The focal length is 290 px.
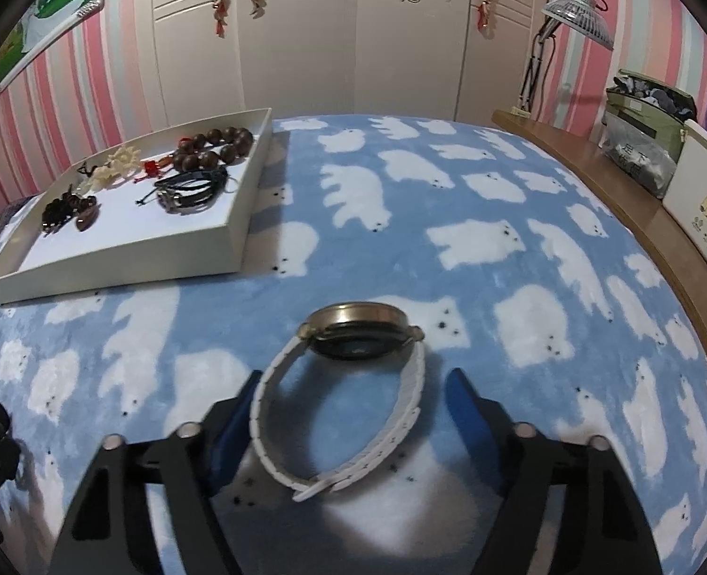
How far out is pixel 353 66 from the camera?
0.806 meters

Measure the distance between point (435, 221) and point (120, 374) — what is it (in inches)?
8.70

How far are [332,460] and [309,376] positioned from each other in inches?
1.51

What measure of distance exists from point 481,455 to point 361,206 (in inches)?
7.00

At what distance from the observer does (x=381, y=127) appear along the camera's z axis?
0.324m

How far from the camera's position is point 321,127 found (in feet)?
1.041

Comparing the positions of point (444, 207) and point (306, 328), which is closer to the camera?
point (306, 328)

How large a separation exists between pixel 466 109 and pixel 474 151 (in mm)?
922

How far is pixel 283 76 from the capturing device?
0.796 meters

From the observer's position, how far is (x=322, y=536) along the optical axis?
77mm

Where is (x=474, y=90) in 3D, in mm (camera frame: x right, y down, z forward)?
(475, -782, 881)

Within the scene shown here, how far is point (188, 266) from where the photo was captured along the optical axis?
0.147 meters

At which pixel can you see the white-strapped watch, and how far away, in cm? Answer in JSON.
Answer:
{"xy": [350, 376], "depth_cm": 12.3}

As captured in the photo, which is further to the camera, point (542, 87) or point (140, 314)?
point (542, 87)

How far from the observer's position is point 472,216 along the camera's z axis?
203 millimetres

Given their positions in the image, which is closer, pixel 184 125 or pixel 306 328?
pixel 306 328

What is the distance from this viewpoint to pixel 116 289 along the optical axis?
14.8 cm

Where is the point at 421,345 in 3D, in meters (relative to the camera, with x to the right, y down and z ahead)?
(0.027, 0.023, 0.110)
